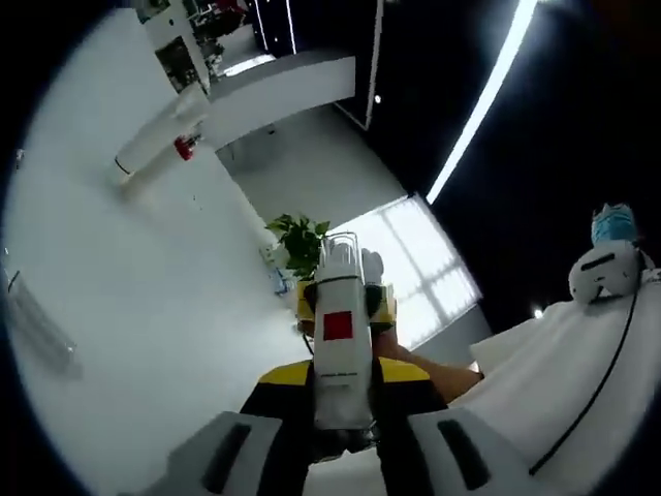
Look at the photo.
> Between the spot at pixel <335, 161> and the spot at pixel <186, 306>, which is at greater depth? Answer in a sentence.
Between the spot at pixel <335, 161> and the spot at pixel <186, 306>, the object deeper in the scene is the spot at pixel <335, 161>.
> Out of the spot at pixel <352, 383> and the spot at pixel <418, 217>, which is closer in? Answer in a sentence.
Of the spot at pixel <352, 383> and the spot at pixel <418, 217>, the one in front from the camera's view is the spot at pixel <352, 383>.
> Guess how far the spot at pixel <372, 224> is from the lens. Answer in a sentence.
The spot at pixel <372, 224> has a depth from the camera of 2.74 metres.
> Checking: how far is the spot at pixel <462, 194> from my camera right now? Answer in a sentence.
The estimated depth of the spot at pixel <462, 194> from the camera is 2.27 metres.
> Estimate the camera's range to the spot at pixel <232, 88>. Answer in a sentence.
The spot at pixel <232, 88> has a depth from the camera of 1.68 metres.
